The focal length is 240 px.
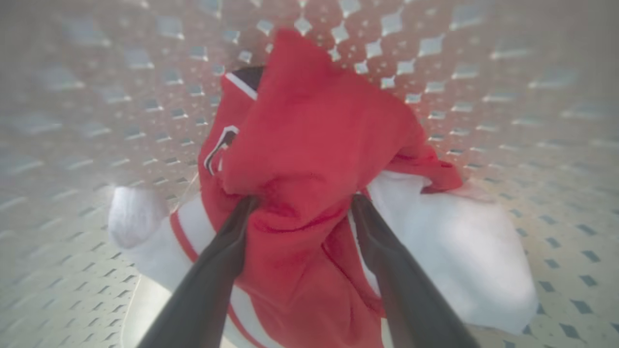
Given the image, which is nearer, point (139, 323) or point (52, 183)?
point (52, 183)

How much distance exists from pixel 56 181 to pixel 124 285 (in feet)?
0.37

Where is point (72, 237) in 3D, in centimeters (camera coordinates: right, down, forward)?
(-12.0, 2.7, 11.3)

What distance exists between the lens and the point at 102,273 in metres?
0.14

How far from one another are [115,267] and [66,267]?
3.6 cm

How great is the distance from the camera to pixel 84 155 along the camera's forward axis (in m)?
0.09

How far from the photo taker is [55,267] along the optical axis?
0.367ft

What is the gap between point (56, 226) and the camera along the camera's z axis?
0.10 meters

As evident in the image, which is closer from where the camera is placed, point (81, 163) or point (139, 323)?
point (81, 163)

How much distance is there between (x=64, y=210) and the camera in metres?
0.10

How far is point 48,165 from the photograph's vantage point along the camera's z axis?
0.274ft

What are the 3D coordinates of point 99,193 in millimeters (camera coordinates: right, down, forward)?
(-107, 4, 115)

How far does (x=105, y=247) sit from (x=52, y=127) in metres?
0.09

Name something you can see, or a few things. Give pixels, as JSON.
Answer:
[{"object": "clothing", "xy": [310, 135]}]

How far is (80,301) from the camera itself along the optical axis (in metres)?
0.14

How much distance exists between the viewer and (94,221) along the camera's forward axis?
0.395 feet
